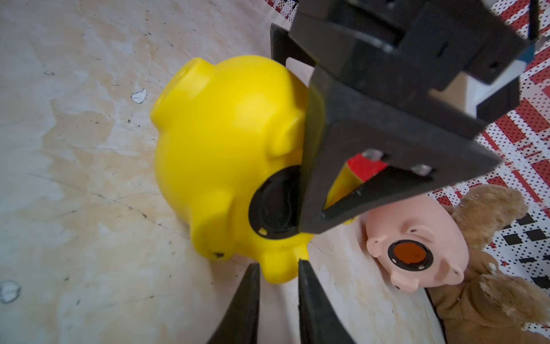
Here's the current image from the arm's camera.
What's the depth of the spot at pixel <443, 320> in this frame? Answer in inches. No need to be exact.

12 in

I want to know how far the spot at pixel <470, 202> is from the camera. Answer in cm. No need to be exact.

32 cm

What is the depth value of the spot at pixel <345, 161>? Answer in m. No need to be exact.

0.06 m

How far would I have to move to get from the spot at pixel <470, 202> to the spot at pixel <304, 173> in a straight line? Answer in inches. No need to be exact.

16 in

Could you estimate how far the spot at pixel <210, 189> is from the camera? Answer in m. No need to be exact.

0.08 m

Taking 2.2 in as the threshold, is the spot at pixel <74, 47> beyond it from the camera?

Yes

